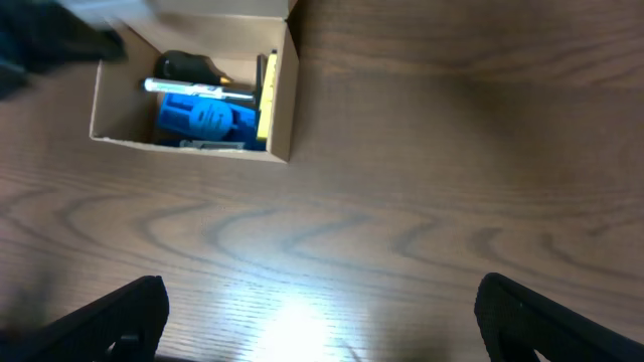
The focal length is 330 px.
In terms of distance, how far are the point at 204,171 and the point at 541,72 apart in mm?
437

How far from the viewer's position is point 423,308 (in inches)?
15.32

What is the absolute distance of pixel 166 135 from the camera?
428mm

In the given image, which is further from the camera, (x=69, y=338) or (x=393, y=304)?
(x=393, y=304)

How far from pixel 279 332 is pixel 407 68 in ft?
1.195

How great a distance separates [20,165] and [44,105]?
0.293ft

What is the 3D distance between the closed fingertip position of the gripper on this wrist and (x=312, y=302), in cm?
32.7

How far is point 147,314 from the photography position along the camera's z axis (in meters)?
0.087

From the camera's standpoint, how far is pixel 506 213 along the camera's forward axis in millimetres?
387

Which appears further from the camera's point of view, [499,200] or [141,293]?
[499,200]

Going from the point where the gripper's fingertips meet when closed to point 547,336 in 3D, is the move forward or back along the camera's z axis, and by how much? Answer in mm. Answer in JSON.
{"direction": "back", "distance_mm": 30}

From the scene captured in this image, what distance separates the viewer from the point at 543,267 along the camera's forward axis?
380mm

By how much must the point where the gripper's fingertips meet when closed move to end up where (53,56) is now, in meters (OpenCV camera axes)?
(-0.160, -0.109, 0.101)

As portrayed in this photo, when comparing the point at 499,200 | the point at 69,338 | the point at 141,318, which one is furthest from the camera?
the point at 499,200

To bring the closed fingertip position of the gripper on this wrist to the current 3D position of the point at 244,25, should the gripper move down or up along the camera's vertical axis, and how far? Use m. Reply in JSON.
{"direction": "up", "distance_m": 0.196}

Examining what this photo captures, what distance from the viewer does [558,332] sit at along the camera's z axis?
63mm

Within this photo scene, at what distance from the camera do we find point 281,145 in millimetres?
359

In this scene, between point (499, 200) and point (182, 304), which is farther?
point (182, 304)

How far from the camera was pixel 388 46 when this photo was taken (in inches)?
16.19

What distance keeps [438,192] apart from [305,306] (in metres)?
0.214

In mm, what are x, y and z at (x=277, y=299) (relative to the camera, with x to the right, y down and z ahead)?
(-52, 149, 405)

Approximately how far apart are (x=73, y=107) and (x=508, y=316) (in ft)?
1.786

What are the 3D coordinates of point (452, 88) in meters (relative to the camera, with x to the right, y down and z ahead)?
(0.164, -0.112, 0.401)

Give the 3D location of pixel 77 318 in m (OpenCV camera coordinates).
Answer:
(-0.051, 0.029, 0.069)

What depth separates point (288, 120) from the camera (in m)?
0.384

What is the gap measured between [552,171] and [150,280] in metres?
0.441

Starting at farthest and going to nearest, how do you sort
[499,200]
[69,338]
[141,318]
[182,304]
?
[182,304], [499,200], [141,318], [69,338]
